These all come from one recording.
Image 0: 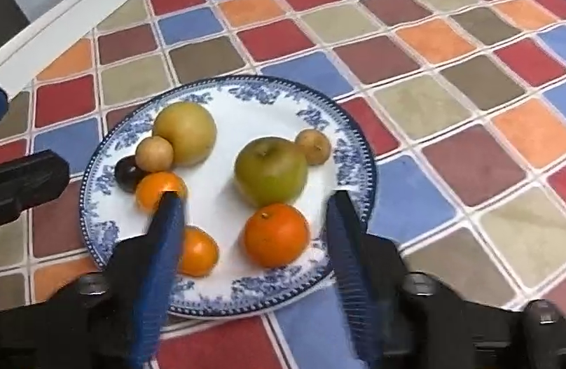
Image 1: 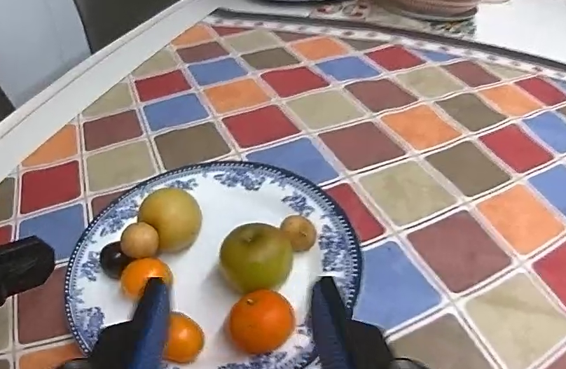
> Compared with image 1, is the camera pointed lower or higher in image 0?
lower
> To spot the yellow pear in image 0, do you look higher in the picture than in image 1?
yes
